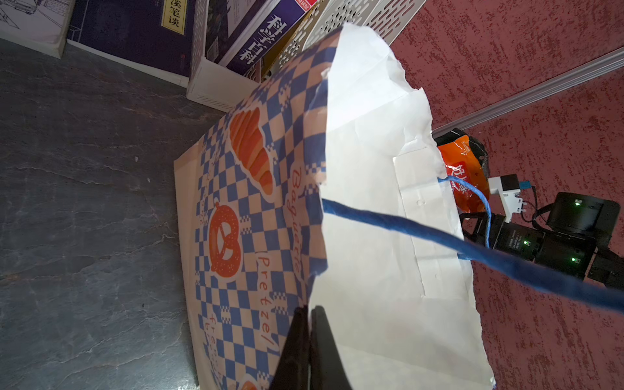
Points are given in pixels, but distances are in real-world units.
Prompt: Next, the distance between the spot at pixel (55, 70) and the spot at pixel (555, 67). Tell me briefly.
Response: Approximately 42.9 inches.

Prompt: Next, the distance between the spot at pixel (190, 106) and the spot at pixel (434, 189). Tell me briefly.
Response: Approximately 14.7 inches.

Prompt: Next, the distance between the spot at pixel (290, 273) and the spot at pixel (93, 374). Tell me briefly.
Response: Approximately 10.6 inches.

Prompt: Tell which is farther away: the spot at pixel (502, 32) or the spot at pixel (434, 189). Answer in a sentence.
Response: The farther one is the spot at pixel (502, 32).

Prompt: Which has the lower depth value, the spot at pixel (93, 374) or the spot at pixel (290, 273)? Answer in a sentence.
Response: The closer one is the spot at pixel (290, 273).

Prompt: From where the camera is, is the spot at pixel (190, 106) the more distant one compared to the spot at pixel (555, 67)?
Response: No

